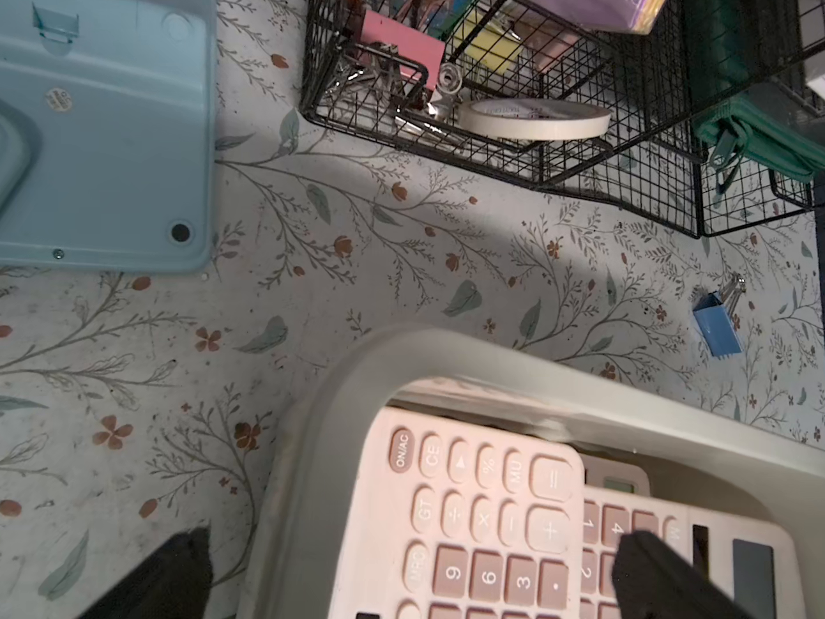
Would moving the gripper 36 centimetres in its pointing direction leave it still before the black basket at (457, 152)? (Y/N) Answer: N.
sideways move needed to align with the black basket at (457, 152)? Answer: Approximately 0.036 metres to the right.
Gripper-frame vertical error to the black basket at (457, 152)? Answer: Shift 0.045 metres up.
